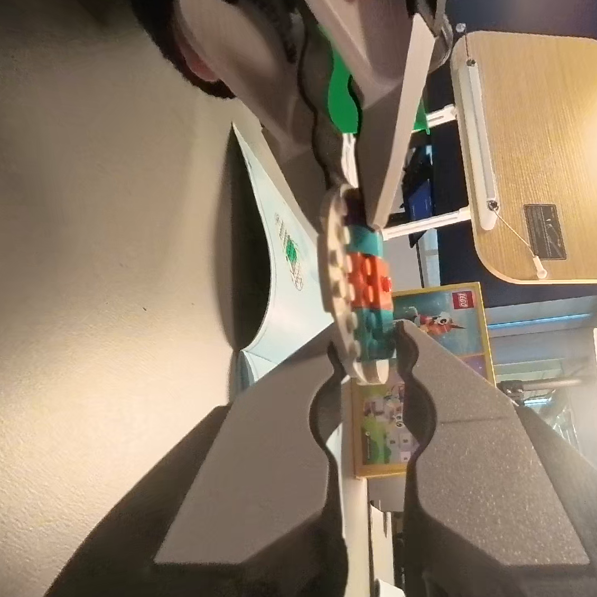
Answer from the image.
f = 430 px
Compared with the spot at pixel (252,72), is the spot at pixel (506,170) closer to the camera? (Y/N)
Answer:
N.
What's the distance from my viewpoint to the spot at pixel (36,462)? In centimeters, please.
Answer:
Approximately 10.1 centimetres.
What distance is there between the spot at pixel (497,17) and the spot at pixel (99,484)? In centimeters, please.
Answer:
Approximately 152.8 centimetres.
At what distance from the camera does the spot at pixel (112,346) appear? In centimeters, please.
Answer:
Approximately 13.1 centimetres.
